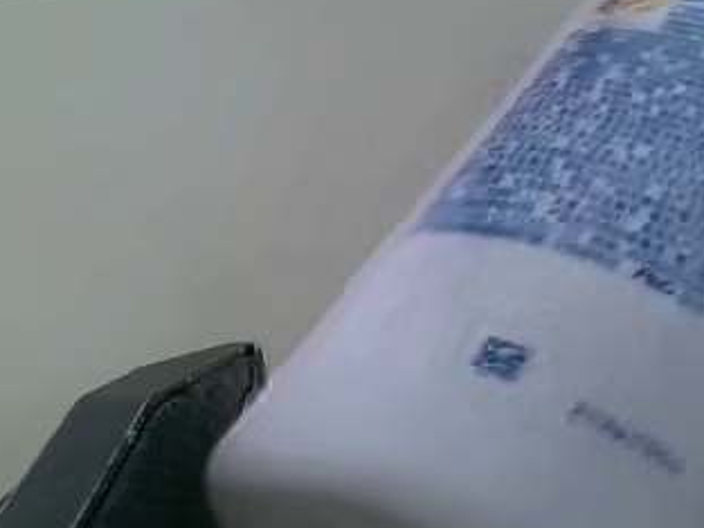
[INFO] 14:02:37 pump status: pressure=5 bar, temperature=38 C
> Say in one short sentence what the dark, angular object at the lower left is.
It is a gripper finger.
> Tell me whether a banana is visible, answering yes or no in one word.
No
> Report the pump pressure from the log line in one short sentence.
The pump pressure is 5 bar.
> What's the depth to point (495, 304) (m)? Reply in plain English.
Point (495, 304) is at a depth of 0.081 m.
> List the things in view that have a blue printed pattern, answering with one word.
Package
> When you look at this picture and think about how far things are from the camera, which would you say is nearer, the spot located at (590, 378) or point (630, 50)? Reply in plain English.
Measured from the camera, the closer of the spot located at (590, 378) and point (630, 50) is the spot located at (590, 378).
